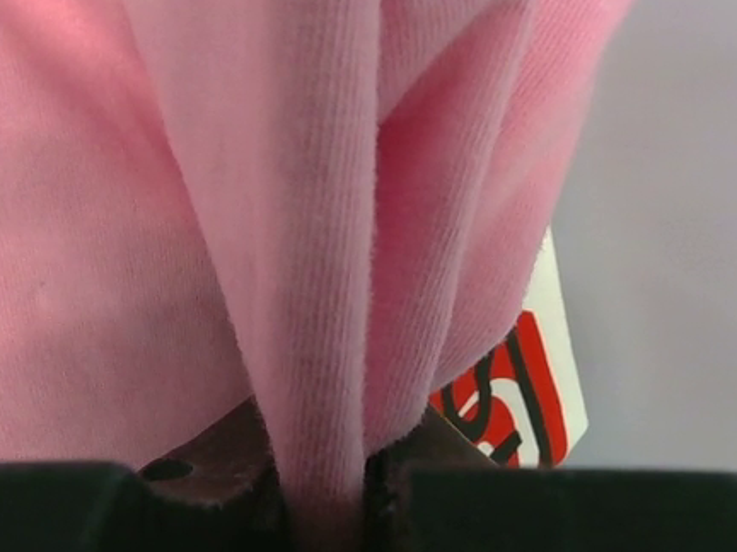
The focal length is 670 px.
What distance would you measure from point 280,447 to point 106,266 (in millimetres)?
86

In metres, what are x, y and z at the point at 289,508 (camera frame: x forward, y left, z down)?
(0.076, 0.009, 0.026)

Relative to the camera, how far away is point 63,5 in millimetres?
146

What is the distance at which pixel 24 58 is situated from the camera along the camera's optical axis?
0.476 feet

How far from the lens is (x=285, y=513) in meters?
0.075

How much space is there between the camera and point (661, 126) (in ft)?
0.703

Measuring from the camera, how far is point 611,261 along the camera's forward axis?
0.802 feet

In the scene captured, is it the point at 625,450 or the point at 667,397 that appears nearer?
the point at 667,397

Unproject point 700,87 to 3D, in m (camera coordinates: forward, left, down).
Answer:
(0.201, -0.101, -0.057)

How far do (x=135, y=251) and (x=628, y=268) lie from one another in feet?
0.560

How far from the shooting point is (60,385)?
0.147m

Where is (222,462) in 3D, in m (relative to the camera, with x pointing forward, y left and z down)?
(0.078, 0.017, 0.022)

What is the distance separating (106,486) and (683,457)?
0.252 metres

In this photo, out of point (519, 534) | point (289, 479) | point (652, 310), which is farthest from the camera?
point (652, 310)

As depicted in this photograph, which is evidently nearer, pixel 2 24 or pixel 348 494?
pixel 348 494

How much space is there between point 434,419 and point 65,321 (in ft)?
0.306

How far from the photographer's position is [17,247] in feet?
0.475

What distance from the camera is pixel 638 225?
23.1 cm

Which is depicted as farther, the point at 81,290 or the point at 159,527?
the point at 81,290

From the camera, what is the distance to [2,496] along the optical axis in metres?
0.033

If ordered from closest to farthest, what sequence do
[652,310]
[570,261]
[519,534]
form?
[519,534], [652,310], [570,261]

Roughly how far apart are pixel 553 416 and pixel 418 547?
245 millimetres
